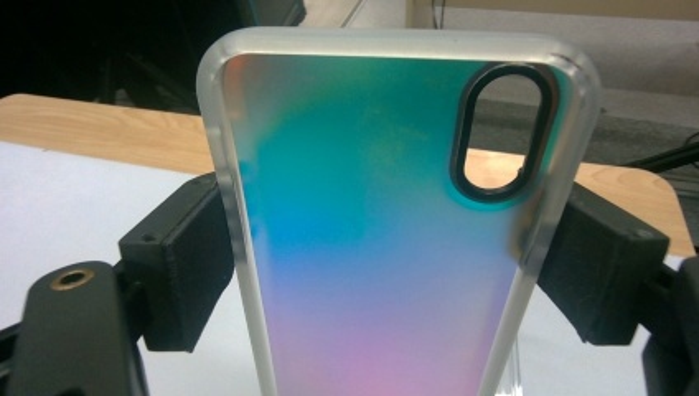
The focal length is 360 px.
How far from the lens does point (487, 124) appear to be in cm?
133.5

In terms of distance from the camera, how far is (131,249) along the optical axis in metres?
0.069

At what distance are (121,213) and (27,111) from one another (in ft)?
1.010

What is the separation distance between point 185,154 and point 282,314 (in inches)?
13.37

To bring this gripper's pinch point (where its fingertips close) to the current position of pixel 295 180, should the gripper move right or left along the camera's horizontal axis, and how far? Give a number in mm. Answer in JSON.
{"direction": "left", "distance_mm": 21}

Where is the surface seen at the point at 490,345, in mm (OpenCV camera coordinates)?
(42, 43, 105)

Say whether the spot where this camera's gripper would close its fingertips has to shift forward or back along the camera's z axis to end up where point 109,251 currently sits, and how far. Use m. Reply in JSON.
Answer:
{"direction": "forward", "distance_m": 0.176}

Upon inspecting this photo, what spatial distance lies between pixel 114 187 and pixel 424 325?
341 millimetres

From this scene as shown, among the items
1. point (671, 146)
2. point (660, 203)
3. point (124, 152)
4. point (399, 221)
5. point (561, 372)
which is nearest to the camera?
point (399, 221)

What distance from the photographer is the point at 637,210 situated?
290mm

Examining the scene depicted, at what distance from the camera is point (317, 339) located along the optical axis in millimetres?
110

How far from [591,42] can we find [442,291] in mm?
1938

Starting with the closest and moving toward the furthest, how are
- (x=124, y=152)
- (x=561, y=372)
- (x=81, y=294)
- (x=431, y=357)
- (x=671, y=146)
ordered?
(x=81, y=294) < (x=431, y=357) < (x=561, y=372) < (x=124, y=152) < (x=671, y=146)

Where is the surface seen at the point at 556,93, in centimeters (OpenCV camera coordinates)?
(4.1, -2.1, 7.0)

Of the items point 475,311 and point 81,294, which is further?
point 475,311

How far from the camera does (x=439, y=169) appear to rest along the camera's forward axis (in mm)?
78

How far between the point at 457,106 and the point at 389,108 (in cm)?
1.3

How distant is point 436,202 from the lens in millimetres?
82

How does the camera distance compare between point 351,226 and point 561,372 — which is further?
point 561,372

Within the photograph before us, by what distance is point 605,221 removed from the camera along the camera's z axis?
75 millimetres

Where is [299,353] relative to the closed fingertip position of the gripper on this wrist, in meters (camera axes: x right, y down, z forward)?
(-0.025, 0.042, 0.003)

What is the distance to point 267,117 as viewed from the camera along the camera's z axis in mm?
75

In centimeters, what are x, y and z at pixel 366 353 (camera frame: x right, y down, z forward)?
(0.6, 4.9, 11.3)

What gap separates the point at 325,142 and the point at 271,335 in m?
0.066

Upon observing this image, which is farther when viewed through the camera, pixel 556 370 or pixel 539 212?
pixel 556 370

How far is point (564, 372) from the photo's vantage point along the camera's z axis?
0.641ft

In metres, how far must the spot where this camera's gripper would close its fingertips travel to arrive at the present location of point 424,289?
0.026
